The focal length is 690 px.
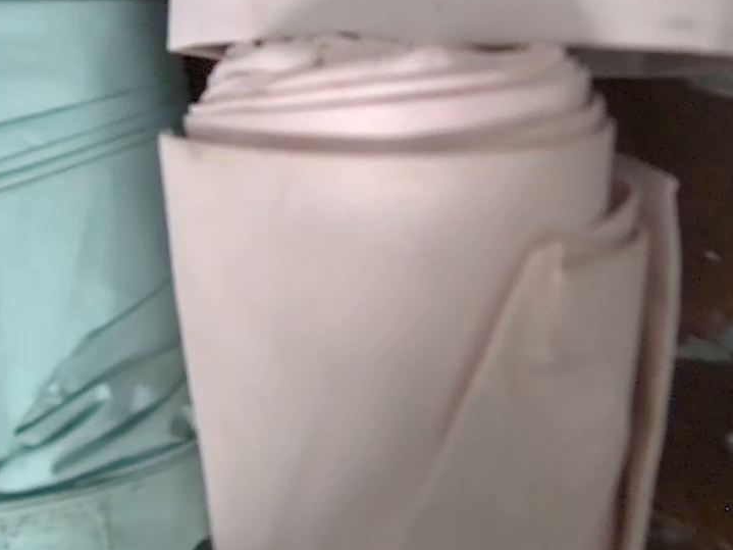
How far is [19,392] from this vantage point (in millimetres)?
110

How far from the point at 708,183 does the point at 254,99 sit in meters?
0.060

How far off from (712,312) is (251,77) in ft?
0.218

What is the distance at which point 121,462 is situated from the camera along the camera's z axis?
0.378 feet

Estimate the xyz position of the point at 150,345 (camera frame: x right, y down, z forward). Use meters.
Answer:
(-0.035, 0.010, 0.115)

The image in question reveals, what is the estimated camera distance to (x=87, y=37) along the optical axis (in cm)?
10.2

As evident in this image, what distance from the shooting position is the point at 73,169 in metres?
0.105

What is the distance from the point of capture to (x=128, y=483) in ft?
0.381

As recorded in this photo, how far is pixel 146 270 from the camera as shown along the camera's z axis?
0.113m

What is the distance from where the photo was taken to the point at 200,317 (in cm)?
6.8

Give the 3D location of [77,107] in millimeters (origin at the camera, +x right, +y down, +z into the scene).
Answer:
(-44, -24, 104)

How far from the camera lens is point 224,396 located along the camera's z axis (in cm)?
6.8

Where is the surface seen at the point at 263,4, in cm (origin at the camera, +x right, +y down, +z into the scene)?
(-1.1, -2.7, 6.9)

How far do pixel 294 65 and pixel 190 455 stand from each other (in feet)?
0.261

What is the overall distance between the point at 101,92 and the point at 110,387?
0.141ft

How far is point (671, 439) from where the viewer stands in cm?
9.7

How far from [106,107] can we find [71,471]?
52 mm
